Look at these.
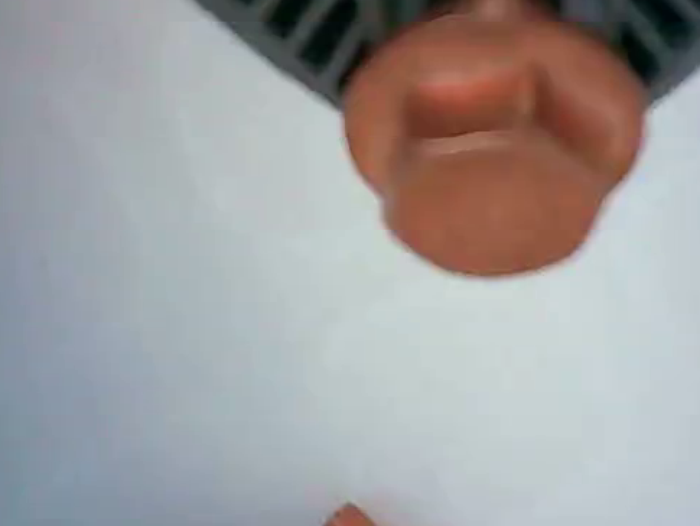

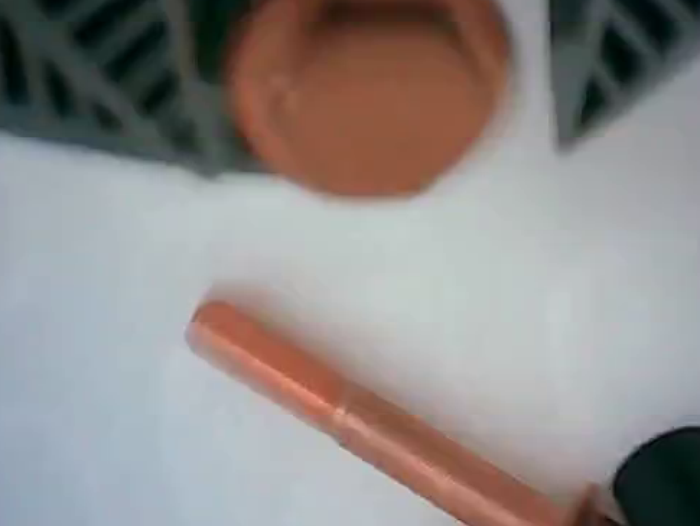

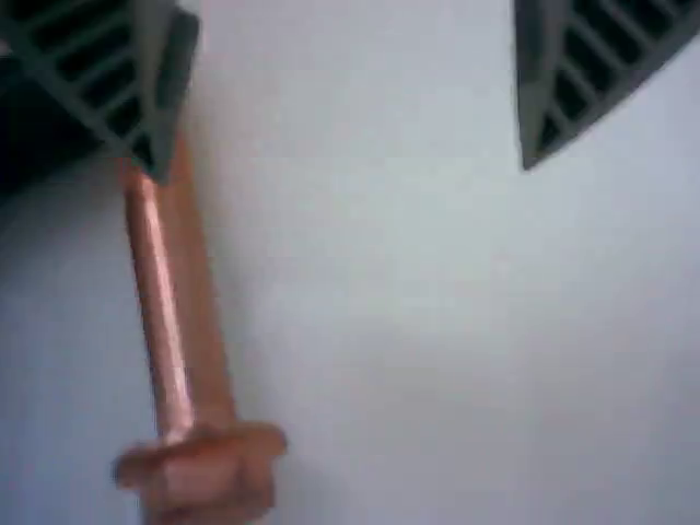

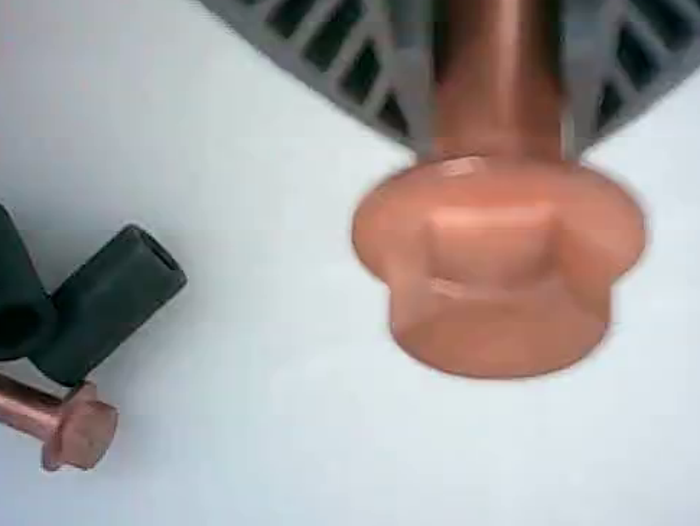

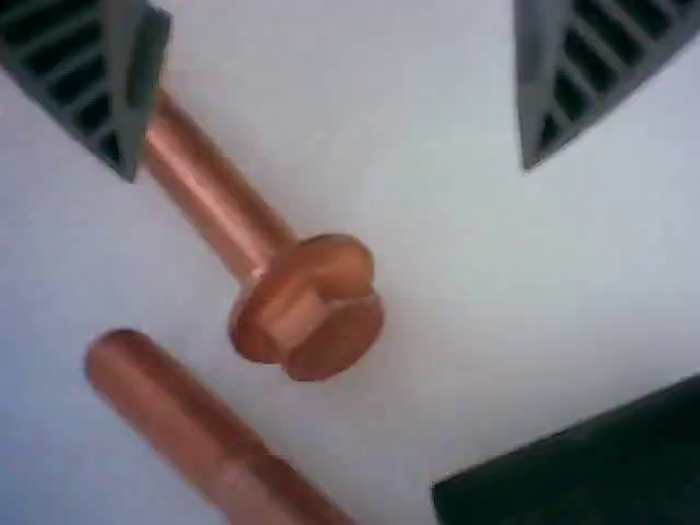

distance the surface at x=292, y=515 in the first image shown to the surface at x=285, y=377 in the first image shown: 6 cm
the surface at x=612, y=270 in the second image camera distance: 22 cm
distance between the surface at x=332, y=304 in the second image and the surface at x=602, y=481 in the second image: 10 cm
